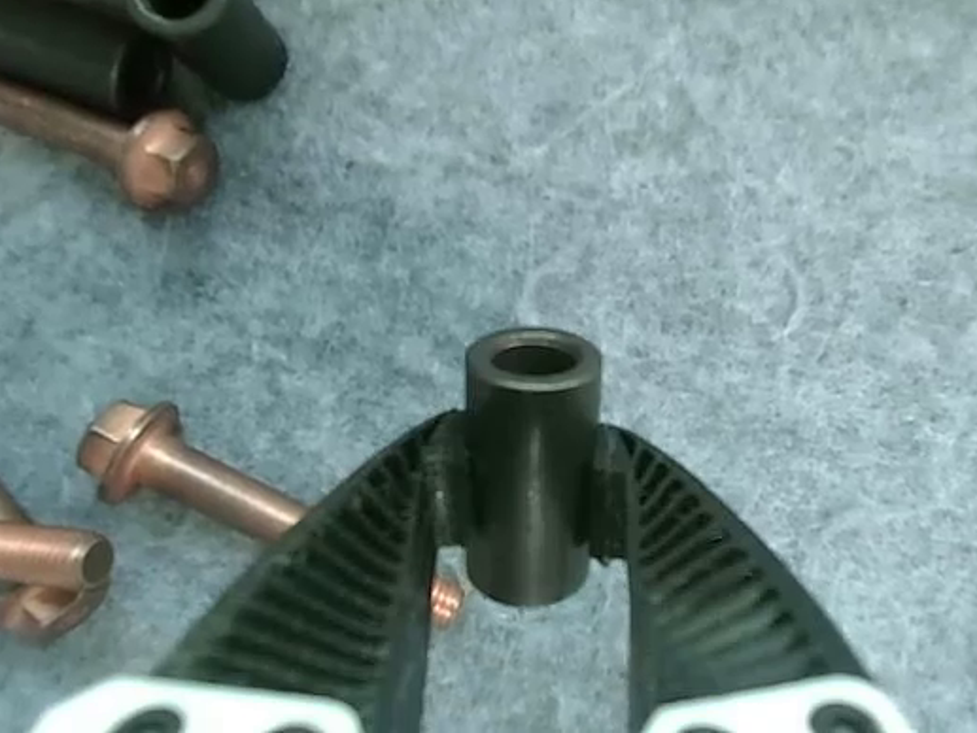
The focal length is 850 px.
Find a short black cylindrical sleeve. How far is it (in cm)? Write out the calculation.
Pixel: (533, 471)
Edges: (532, 329), (532, 605)
Size in pixels = 605 - 329 = 276 px
Actual size ≈ 3.8 cm
Depth = focal length * actual size / size in pixels = 850 * 3.8 / 276 = 11.7 cm
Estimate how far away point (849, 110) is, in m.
0.175
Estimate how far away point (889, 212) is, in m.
0.173
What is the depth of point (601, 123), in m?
0.174
